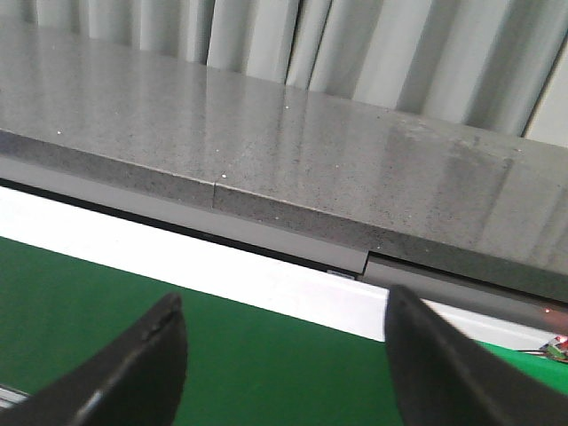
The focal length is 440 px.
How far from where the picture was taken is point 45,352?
349 millimetres

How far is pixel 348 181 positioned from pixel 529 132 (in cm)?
64.1

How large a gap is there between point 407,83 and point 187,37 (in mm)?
568

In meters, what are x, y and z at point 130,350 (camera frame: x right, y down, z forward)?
(-0.028, 0.028, 0.083)

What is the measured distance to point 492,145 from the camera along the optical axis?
0.967 metres

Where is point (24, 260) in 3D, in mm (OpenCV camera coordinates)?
(-253, 57, 434)

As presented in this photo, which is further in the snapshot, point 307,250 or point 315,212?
point 307,250

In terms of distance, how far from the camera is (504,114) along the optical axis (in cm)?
107.0

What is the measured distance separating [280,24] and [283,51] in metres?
0.062

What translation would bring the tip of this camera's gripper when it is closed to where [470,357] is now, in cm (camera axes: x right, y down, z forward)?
(3.1, -0.4, -3.7)

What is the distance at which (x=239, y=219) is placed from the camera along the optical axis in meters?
0.614

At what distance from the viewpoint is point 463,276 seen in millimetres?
594

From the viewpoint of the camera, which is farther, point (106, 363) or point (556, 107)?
point (556, 107)

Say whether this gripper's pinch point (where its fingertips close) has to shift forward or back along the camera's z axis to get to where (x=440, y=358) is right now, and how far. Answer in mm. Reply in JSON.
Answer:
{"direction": "back", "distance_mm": 35}

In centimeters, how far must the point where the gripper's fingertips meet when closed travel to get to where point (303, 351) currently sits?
29.2

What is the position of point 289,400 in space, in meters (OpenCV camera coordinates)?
(0.007, 0.156, 0.346)

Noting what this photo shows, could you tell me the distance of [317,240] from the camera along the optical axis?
1.983 ft

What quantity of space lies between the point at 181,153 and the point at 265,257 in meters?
0.201

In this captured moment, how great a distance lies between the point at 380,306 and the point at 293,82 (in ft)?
2.325

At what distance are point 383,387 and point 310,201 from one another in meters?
0.274

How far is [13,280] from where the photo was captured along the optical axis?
1.342 ft

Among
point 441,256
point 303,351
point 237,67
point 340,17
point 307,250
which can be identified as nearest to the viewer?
point 303,351

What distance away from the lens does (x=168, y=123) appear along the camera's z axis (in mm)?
746

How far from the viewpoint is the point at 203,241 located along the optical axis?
24.82 inches

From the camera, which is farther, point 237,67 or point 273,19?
point 237,67

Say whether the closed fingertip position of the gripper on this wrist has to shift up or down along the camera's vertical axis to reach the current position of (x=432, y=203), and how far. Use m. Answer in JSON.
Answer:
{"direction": "up", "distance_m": 0.031}

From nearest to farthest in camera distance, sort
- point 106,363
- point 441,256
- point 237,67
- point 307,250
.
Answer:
point 106,363 → point 441,256 → point 307,250 → point 237,67
